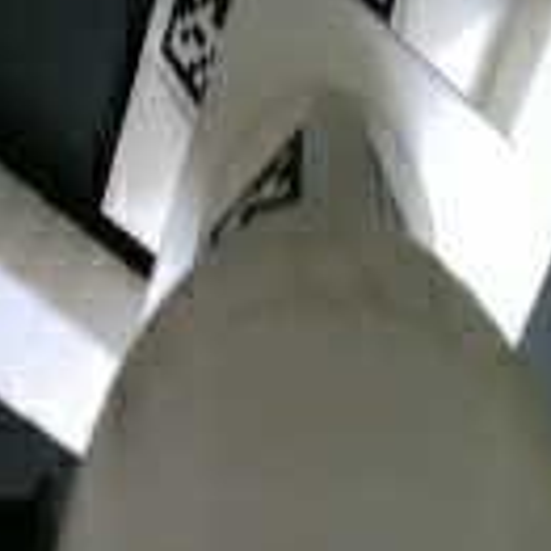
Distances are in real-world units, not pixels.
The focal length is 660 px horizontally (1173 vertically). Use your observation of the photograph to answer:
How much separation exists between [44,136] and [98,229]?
2.2 centimetres

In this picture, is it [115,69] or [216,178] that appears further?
[115,69]

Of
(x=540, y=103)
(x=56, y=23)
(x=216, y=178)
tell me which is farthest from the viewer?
(x=56, y=23)

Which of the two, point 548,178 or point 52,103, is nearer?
point 548,178

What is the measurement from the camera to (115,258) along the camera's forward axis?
0.650 feet

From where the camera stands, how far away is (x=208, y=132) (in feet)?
0.421

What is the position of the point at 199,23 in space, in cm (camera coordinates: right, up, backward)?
(-2.0, 3.7, -16.9)

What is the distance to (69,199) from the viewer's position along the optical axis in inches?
7.65

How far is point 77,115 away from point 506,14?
12.0 centimetres

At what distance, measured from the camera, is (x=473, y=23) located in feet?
0.571

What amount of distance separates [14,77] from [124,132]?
3.3 centimetres

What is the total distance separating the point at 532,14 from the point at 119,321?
118mm

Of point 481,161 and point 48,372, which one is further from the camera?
point 48,372

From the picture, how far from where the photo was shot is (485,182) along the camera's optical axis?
0.130 metres

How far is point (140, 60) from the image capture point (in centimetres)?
18.0

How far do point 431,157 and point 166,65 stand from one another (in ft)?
0.255

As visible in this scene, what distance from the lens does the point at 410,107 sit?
0.415ft

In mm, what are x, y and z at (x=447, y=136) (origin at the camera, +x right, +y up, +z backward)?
(33, 15, -128)

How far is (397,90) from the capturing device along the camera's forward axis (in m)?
0.126

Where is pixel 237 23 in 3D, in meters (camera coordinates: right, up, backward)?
(-0.007, 0.027, -0.123)

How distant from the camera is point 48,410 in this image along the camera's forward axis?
171 mm

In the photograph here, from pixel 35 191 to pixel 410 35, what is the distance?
4.31 inches

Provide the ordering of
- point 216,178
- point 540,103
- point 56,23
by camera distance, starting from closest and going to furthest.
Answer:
point 216,178 < point 540,103 < point 56,23
